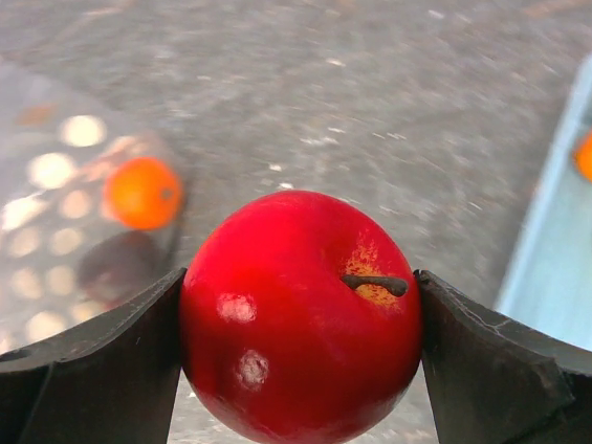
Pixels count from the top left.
how far is point <308, 65> from point <129, 362> in real life
I need it in cm.
40.9 cm
From where the camera is, is point <420, 386> the more distant one compared to point <126, 97>? (yes/no)
no
Is point <129, 362> farther from the camera than point <308, 65>? (yes/no)
no
